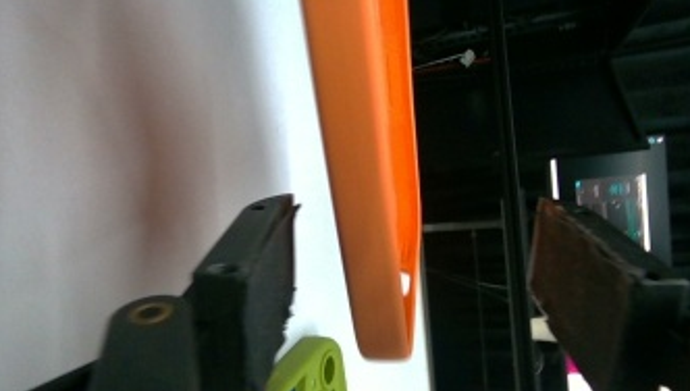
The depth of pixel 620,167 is 5.0ft.
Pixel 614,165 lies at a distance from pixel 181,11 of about 5.5ft.
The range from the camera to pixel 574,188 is 5.1ft.
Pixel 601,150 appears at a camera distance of 5.0ft.
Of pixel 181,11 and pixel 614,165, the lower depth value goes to pixel 181,11.
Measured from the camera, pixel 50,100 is 0.4ft away.
